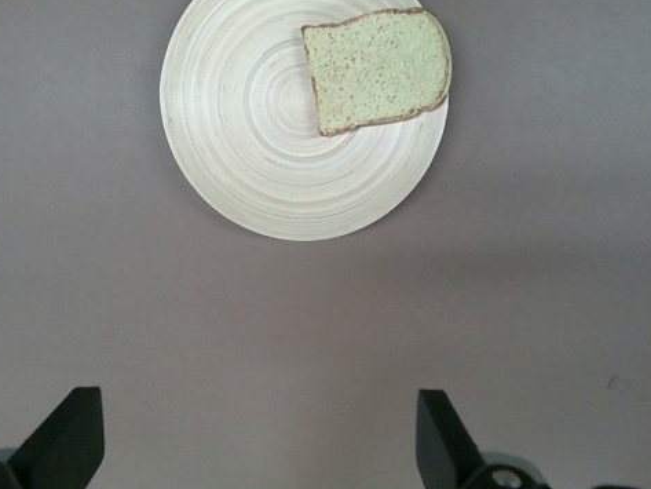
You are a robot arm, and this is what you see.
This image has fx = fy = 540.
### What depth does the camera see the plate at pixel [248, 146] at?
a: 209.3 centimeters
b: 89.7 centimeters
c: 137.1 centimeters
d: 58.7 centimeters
d: 58.7 centimeters

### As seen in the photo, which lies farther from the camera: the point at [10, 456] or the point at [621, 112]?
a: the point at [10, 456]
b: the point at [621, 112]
b: the point at [621, 112]

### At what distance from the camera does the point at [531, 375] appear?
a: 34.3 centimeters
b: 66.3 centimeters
b: 66.3 centimeters

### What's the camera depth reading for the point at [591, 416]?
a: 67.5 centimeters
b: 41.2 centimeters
a: 67.5 centimeters

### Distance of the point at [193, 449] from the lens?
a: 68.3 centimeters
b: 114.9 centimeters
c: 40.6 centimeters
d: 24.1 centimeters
a: 68.3 centimeters

